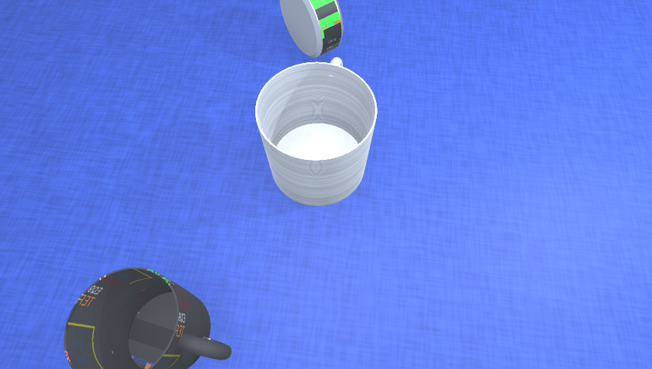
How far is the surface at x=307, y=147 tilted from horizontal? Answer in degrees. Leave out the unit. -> 0
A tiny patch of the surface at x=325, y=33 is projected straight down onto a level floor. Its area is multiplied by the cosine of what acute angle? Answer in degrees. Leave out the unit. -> 77
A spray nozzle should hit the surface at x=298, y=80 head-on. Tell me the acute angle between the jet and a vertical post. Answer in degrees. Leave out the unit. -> 90
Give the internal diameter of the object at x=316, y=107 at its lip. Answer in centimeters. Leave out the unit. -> 9.6
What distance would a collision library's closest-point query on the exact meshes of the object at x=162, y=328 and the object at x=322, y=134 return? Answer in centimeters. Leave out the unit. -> 11.9
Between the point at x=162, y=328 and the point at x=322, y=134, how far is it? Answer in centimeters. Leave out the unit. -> 23.4
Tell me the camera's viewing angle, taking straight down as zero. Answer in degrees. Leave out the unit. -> 26
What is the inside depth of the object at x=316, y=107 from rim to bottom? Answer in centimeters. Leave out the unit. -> 8.7
